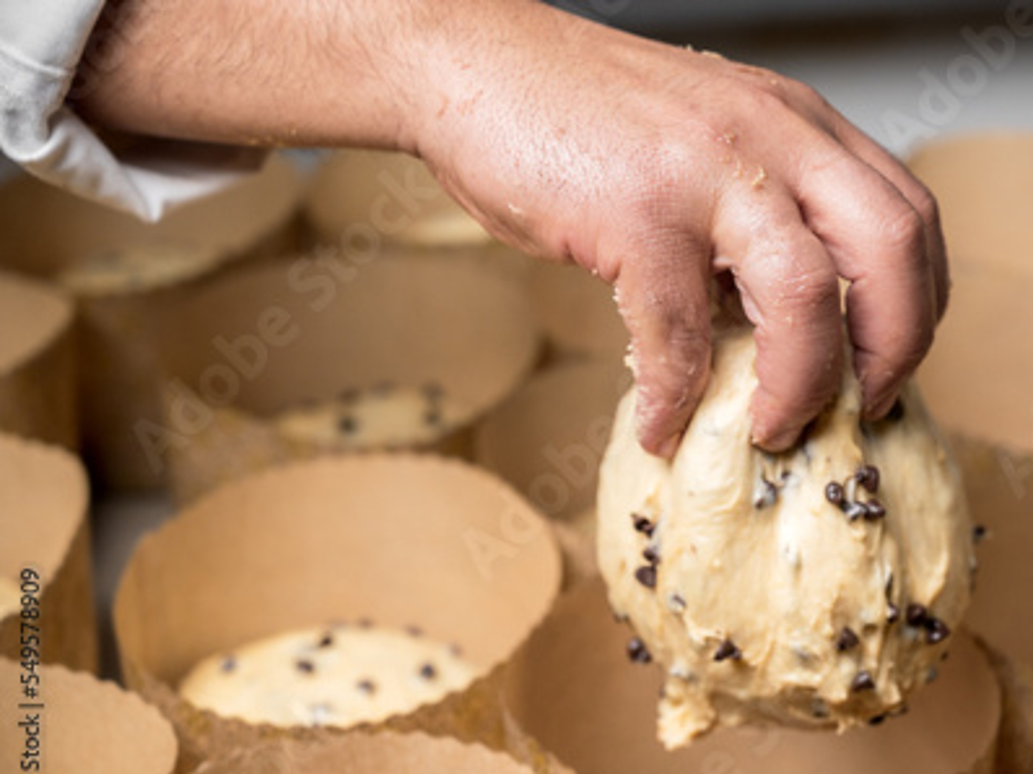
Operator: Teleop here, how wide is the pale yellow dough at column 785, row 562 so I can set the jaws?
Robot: roughly 11.6cm
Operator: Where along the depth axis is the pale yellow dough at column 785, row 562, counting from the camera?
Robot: roughly 78.6cm
